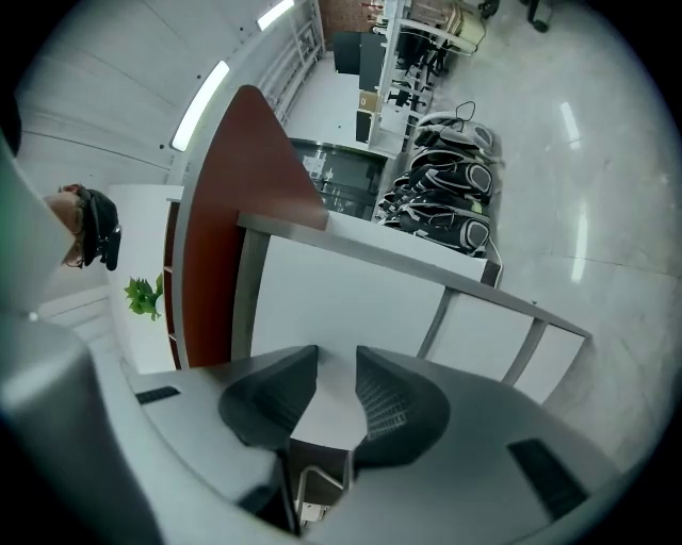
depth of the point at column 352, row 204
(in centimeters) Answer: The depth is 334 cm.
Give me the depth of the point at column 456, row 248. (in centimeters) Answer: Estimated at 60 cm.
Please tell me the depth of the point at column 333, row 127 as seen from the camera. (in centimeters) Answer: The camera is 284 cm from the point at column 333, row 127.
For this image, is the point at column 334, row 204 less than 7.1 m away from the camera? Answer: yes
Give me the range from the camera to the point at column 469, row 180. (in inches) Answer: About 22 in.
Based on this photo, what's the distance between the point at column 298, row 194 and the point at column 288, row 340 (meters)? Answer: It's about 0.20 m.
